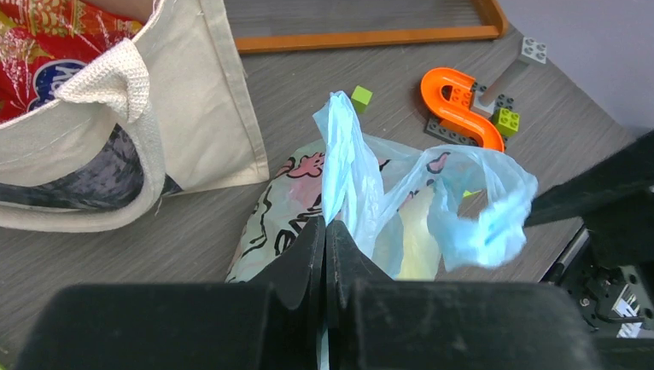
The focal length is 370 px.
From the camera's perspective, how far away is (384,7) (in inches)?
24.18

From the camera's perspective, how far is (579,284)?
488 millimetres

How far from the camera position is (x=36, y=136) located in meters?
0.158

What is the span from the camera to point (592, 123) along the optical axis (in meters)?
0.623

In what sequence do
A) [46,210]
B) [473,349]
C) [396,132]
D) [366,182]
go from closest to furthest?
1. [473,349]
2. [366,182]
3. [46,210]
4. [396,132]

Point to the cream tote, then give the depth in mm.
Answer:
[212,101], 289 mm

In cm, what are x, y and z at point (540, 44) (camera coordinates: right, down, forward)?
(26.0, -17.1, 44.0)

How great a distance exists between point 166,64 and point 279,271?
0.611 feet

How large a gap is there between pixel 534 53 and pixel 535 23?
0.988ft

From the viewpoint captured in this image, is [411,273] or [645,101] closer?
[411,273]

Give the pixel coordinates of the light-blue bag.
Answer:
(407,230)

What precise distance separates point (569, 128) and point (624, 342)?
0.524 meters

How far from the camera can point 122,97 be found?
0.544 ft

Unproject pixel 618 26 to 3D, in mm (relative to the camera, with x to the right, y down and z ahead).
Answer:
(468, -255, 577)

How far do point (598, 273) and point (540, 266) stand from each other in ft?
0.262

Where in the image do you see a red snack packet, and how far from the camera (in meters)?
(41, 42), 0.378 meters

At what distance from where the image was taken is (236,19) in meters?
0.539

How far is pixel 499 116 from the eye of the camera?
54.3 centimetres

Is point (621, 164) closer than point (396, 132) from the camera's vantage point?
Yes

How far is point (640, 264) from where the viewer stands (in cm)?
21.5
